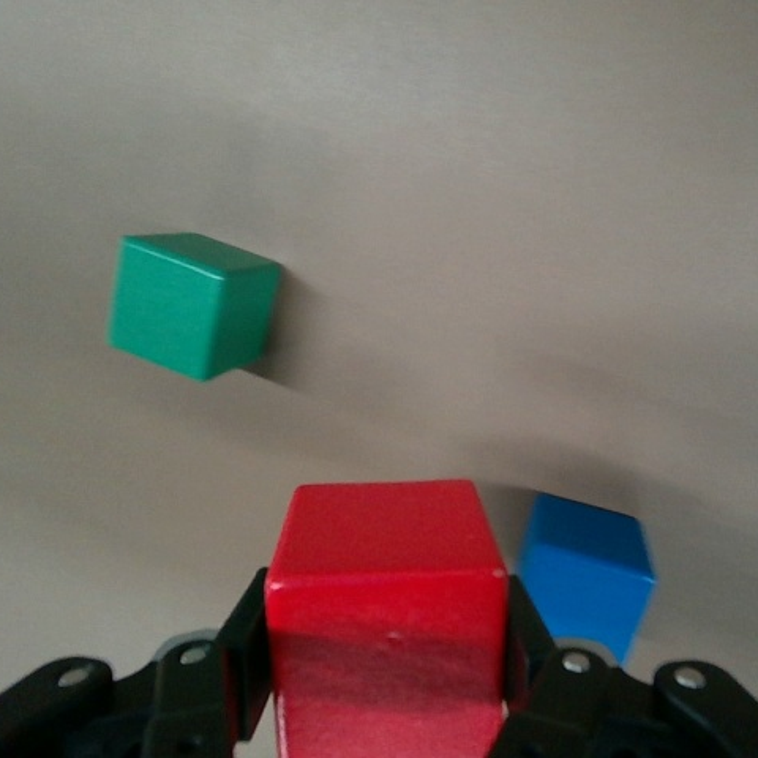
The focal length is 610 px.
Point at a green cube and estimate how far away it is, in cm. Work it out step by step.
Position in the image: (193, 303)
Opposite edges: (114, 285), (270, 326)
Size in pixels = √((270 - 114)² + (326 - 285)²) = 161 px
Real size ≈ 6.9 cm
Distance = focal length × real size / size in pixels = 610 × 6.9 / 161 = 26.1 cm
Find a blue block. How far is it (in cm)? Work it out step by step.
Position in the image: (588, 570)
Opposite edges: (520, 556), (649, 598)
Size in pixels = √((649 - 520)² + (598 - 556)²) = 136 px
Real size ≈ 5.3 cm
Distance = focal length × real size / size in pixels = 610 × 5.3 / 136 = 23.8 cm
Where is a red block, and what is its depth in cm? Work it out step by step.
Position in the image: (386, 608)
Opposite edges: (266, 619), (507, 619)
Size in pixels = 507 - 266 = 241 px
Real size ≈ 5.1 cm
Distance = focal length × real size / size in pixels = 610 × 5.1 / 241 = 12.9 cm
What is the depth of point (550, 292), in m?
0.27
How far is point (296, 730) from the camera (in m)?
0.13
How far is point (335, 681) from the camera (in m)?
0.13
